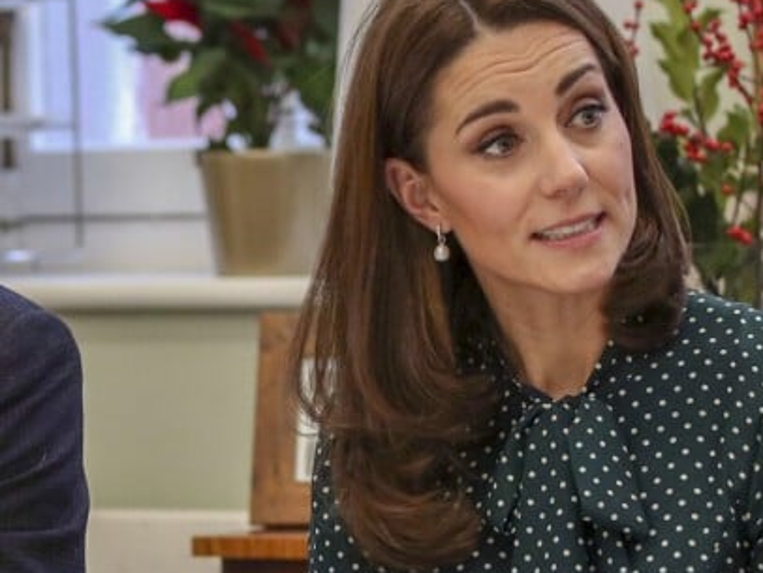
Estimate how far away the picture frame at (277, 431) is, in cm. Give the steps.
Endpoints: (289, 309), (280, 527)
Actual size: about 25.0 cm
Size in pixels = sqrt((289 - 280)^2 + (527 - 309)^2) = 218 px
Focal length: about 3890 px
Distance = focal length * actual size / size in pixels = 3890 * 25.0 / 218 = 446.1 cm
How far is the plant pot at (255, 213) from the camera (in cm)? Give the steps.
Endpoints: (203, 194), (329, 194)
Actual size: about 16.6 cm
Size in pixels = 329 - 203 = 126 px
Distance = focal length * actual size / size in pixels = 3890 * 16.6 / 126 = 512.5 cm
